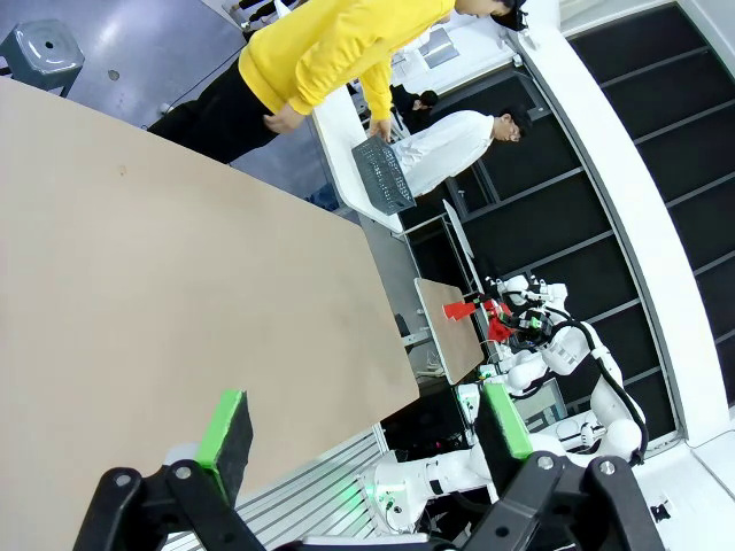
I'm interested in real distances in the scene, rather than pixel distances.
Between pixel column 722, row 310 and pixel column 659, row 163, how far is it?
1.6 m

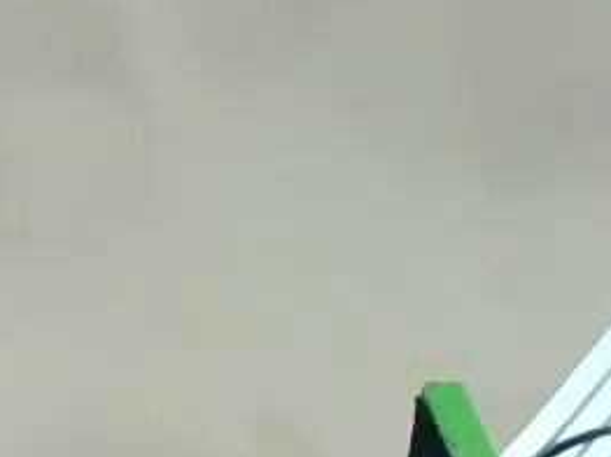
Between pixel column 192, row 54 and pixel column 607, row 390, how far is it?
0.4 m

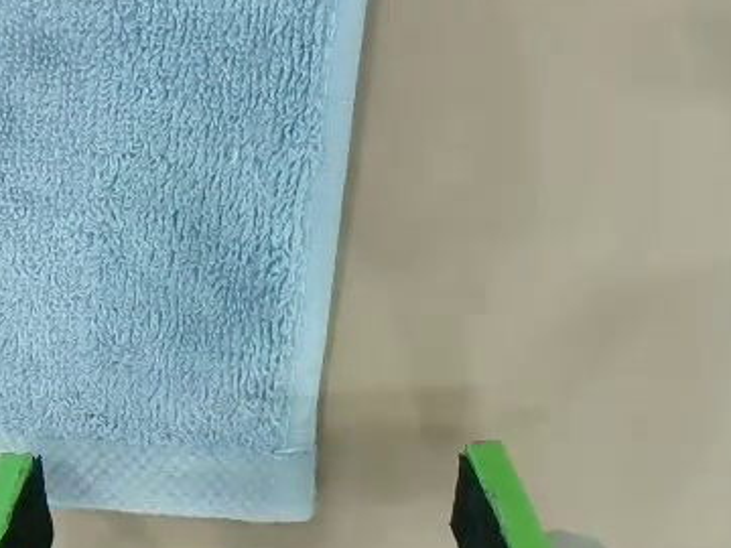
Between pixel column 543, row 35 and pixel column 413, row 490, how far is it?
0.1 m

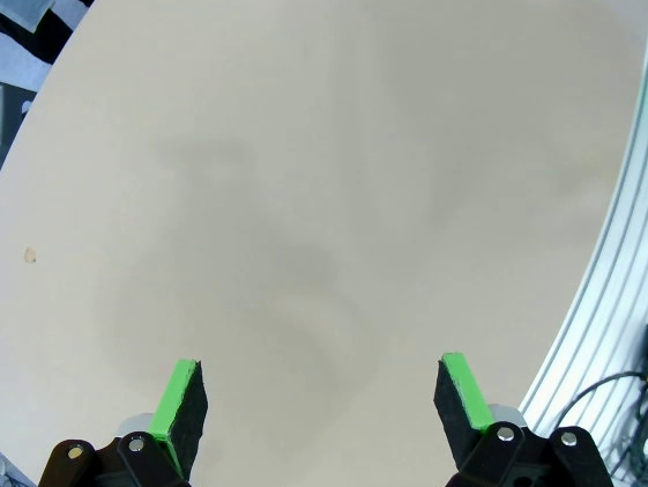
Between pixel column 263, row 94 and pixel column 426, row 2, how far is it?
0.2 m

